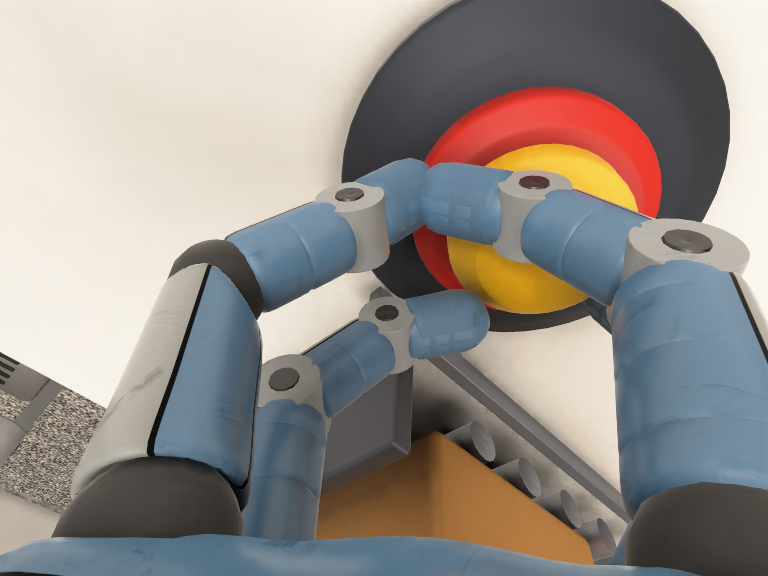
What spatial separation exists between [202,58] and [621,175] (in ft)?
0.434

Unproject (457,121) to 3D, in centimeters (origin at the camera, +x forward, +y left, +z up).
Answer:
(12.9, -2.1, 4.8)

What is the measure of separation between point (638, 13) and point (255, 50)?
0.359ft

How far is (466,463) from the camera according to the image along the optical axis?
19.5 cm

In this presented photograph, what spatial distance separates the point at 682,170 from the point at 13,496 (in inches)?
107.90

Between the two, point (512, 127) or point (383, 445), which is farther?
point (383, 445)

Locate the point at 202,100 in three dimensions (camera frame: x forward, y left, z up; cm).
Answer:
(15.1, 6.2, 6.4)

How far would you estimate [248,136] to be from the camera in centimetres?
15.7

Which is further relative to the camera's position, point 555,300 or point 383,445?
point 383,445

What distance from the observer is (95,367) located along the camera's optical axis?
9.49 inches

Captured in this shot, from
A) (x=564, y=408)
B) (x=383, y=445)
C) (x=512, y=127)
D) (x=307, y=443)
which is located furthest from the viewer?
(x=564, y=408)

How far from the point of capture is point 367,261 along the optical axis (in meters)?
0.103

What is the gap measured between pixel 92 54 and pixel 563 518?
0.964 feet

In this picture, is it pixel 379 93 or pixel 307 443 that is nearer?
pixel 307 443

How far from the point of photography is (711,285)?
6.3 centimetres

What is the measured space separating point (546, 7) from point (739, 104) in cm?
7.5

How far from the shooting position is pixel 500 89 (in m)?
0.123

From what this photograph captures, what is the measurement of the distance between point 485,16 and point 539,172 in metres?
0.048

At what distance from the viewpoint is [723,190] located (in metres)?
0.156

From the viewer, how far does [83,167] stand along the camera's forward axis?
0.170 metres

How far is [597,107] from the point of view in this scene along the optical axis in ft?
0.379

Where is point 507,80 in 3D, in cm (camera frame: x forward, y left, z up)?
(12.2, -3.4, 5.7)

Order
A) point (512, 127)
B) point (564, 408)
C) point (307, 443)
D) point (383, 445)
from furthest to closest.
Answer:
point (564, 408), point (383, 445), point (512, 127), point (307, 443)
